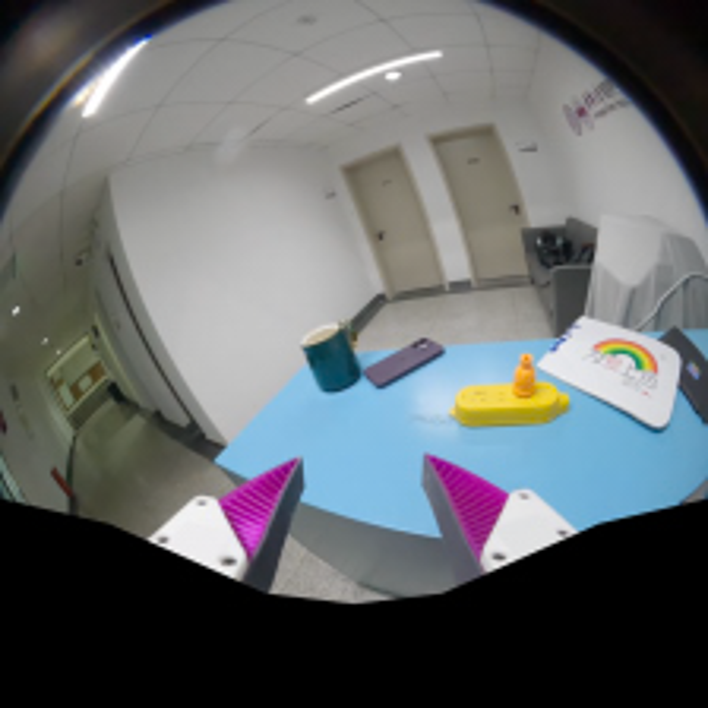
If a detector's box slid from the dark teal cup onto the yellow toy boat by mistake, did it slide left or right?
right
Suppose a detector swapped the horizontal pixel positions of the dark teal cup and the yellow toy boat, with x growing rightward. Would the x-value it gives the yellow toy boat be too small or too large?
too small
